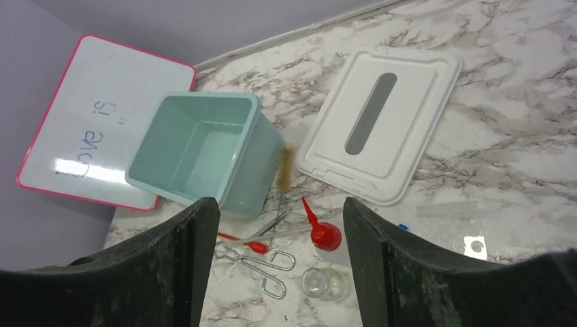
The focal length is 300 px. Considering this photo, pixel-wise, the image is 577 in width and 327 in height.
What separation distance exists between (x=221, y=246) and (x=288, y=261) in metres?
0.158

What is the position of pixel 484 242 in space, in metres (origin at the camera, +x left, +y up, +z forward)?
(-0.258, -0.102, 0.389)

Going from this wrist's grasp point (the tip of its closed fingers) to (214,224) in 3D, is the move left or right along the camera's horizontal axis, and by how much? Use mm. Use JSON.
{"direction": "left", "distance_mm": 30}

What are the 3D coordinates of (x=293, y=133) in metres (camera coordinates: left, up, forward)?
(-0.007, 0.065, 0.615)

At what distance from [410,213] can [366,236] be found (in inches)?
15.04

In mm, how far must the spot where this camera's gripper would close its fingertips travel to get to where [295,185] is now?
417

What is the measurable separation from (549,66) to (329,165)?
0.358m

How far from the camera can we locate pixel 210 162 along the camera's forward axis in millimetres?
702

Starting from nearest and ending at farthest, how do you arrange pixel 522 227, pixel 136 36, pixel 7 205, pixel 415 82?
pixel 522 227, pixel 415 82, pixel 7 205, pixel 136 36

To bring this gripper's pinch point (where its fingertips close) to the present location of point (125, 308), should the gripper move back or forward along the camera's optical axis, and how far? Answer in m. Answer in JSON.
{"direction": "back", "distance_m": 0.083}

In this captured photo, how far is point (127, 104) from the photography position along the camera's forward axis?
753mm

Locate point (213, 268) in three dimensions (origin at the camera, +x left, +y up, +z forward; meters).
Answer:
(0.153, -0.205, 0.589)

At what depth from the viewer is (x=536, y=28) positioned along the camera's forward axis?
458mm

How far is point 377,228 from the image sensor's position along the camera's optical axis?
0.097 meters

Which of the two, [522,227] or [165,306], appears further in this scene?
[522,227]

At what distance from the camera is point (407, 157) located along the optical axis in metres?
0.466

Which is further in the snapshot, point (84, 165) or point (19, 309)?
point (84, 165)

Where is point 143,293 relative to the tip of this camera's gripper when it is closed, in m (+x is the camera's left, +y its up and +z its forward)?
(0.032, -0.013, -0.075)

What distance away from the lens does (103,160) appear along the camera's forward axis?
0.706m

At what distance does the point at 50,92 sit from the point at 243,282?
708 millimetres

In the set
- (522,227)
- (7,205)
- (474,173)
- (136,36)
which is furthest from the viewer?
(136,36)

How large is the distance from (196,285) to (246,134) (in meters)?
0.375

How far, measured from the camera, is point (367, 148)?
50.6cm

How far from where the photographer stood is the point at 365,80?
560mm

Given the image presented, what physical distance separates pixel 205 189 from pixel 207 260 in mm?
574

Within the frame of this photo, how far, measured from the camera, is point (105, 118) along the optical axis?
28.67 inches
